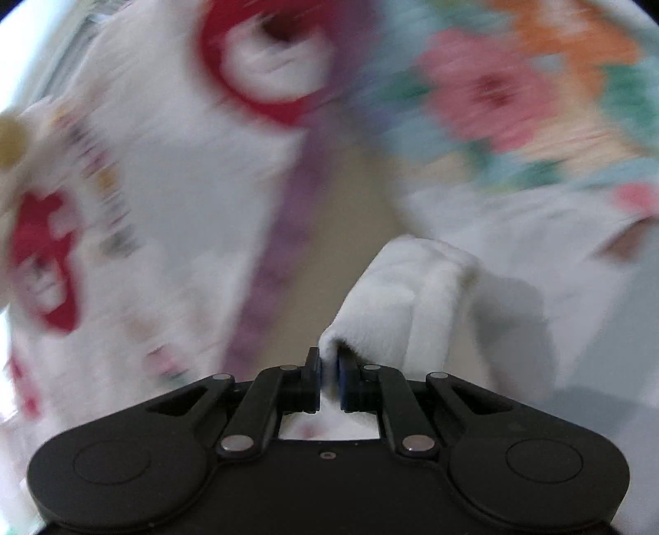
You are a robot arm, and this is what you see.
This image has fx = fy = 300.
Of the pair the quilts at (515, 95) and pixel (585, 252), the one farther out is the quilts at (515, 95).
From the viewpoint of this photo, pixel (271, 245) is 31.5 cm away.
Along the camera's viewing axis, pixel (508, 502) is 3.6 cm out.
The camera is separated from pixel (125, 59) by 23.2 cm.
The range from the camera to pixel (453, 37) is 21.2 cm.
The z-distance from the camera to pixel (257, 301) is 34.3 cm.
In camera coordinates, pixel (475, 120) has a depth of 26.1 cm.
